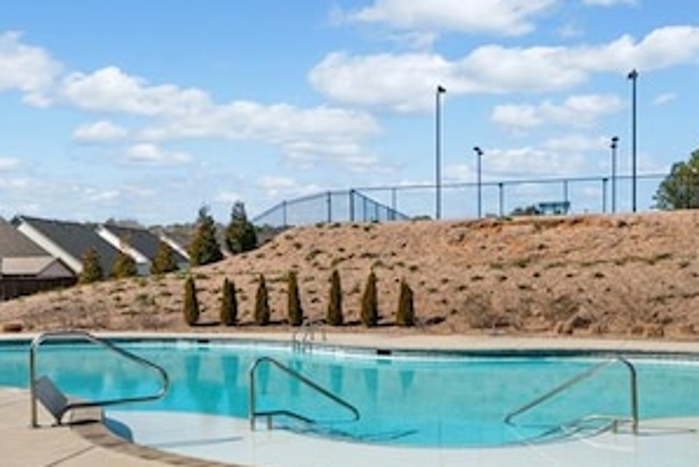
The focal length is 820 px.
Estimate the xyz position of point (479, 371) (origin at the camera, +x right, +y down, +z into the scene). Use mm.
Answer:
(2480, 2675, 15705)

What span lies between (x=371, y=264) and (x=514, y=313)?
9466mm

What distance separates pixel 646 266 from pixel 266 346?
44.0ft

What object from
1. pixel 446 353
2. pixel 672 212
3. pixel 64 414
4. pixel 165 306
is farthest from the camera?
pixel 672 212

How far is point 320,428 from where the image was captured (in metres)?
10.1

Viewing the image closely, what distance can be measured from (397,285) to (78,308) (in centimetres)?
1055

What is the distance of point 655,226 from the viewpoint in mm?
32243

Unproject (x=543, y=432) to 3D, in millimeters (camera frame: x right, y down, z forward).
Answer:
(2329, 2421, 9872)

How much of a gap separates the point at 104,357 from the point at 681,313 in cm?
1487

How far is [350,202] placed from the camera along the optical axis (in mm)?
39627

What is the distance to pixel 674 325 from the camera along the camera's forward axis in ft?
69.2

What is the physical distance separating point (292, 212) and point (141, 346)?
2159cm

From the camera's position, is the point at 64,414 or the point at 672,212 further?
the point at 672,212

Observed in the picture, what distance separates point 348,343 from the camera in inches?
760

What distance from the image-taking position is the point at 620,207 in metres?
35.1

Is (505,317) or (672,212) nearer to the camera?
(505,317)

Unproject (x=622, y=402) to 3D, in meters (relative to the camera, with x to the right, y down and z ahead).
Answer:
(4.03, 2.52, 12.18)

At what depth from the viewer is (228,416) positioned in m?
10.2

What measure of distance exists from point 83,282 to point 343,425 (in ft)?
82.5

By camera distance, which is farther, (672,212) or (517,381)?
(672,212)

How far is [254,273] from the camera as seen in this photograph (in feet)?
105

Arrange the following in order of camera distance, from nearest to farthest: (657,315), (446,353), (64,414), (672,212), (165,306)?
(64,414) → (446,353) → (657,315) → (165,306) → (672,212)

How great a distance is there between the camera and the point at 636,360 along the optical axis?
16492mm
